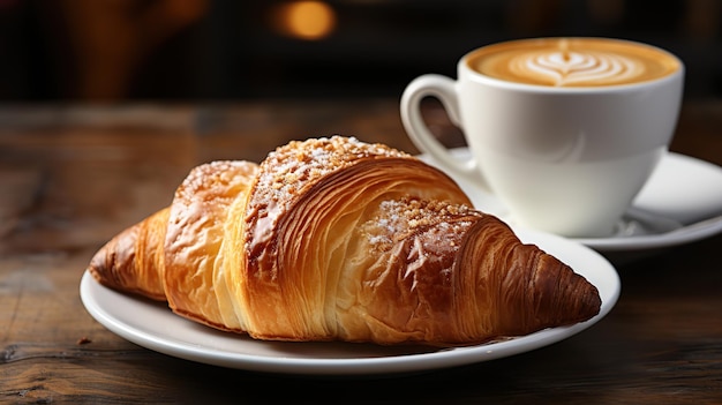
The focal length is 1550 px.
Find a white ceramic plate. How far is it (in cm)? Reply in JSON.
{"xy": [329, 357], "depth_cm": 51.4}
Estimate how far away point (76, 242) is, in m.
0.672
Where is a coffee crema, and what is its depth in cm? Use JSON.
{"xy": [573, 61], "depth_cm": 65.5}
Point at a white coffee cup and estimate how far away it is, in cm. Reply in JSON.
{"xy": [555, 126], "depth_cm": 62.8}
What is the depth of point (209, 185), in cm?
55.8
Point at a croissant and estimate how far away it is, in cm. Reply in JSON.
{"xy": [340, 254], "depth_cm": 52.0}
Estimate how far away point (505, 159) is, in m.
0.650
